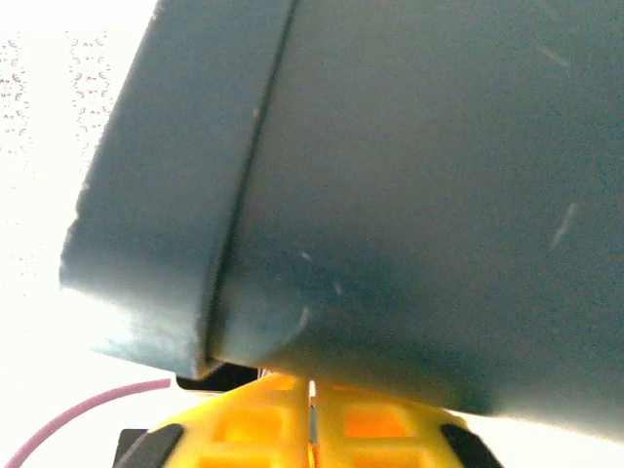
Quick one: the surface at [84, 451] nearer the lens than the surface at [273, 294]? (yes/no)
No
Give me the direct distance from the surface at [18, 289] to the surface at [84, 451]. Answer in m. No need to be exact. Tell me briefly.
Approximately 0.30 m.
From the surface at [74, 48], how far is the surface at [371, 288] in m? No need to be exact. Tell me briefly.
Approximately 0.80 m.
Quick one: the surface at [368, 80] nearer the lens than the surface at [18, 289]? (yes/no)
Yes
